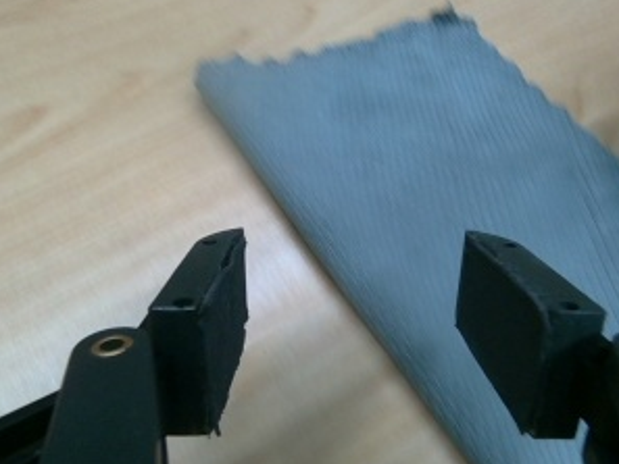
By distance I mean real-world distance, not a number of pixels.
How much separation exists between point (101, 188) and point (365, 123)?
0.094m

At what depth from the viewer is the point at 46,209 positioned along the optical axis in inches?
5.46

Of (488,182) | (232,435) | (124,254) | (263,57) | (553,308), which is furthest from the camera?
(263,57)

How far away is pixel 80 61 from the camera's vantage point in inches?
6.79

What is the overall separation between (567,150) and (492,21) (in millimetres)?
77

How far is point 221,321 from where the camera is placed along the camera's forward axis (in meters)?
0.078

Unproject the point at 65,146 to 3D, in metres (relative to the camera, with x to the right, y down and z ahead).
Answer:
(-0.082, -0.029, 0.152)

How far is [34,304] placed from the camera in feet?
0.404

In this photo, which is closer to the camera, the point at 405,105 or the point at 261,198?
the point at 261,198

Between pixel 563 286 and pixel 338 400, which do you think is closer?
pixel 563 286

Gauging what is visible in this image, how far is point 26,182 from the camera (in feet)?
0.469

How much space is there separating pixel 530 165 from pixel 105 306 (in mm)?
149

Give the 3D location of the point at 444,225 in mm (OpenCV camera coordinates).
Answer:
(44, -2, 147)

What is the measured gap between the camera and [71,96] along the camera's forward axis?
163 millimetres

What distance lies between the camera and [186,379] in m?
0.070

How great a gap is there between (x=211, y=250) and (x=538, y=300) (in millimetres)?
57

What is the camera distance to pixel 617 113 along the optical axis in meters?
0.183

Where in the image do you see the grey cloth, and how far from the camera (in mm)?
[451, 167], 160 mm
